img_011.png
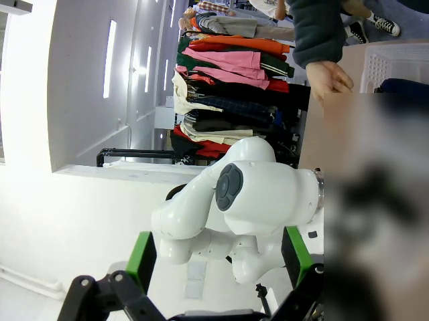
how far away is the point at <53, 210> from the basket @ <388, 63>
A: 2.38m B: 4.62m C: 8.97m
A
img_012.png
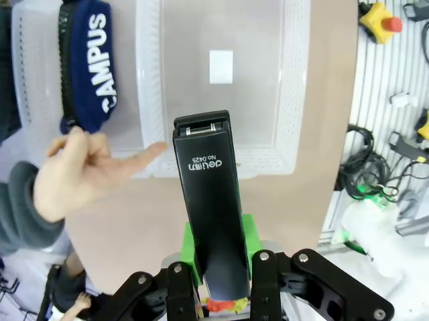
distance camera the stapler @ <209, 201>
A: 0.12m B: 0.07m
A
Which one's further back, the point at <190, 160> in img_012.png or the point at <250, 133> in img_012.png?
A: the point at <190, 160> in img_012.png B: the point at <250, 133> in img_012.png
B
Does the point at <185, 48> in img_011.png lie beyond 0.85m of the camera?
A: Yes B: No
A
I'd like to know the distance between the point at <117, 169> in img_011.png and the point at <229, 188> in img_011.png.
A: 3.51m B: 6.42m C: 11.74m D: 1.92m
D
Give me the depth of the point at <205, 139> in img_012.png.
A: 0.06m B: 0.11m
B
